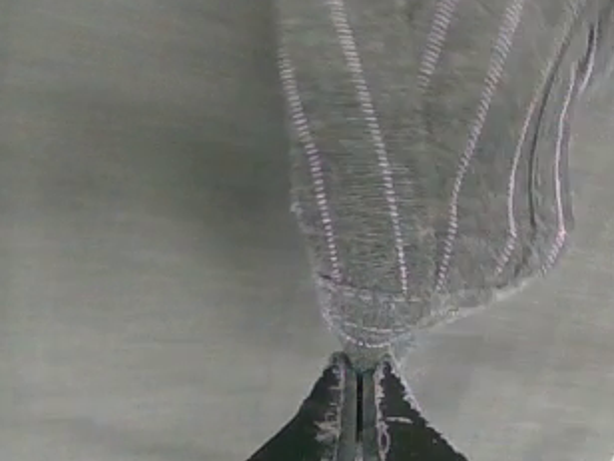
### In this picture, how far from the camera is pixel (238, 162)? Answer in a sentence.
Pixel (238, 162) appears at a camera distance of 27.1 centimetres.

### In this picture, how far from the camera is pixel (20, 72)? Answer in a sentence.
Pixel (20, 72) appears at a camera distance of 27.4 centimetres.

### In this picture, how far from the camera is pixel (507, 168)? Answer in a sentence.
Pixel (507, 168) appears at a camera distance of 23.8 centimetres.

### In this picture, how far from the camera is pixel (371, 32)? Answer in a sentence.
Pixel (371, 32) appears at a camera distance of 23.5 centimetres.

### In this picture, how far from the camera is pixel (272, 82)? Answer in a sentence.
Pixel (272, 82) appears at a camera distance of 26.0 centimetres.

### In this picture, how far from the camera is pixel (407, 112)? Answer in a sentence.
Pixel (407, 112) appears at a camera distance of 23.3 centimetres.

